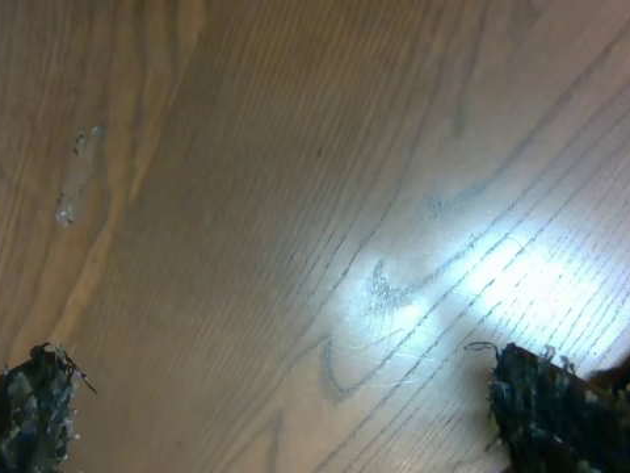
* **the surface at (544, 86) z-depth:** 28 cm
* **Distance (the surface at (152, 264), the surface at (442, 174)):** 22 cm
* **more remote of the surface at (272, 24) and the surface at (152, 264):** The surface at (152, 264)
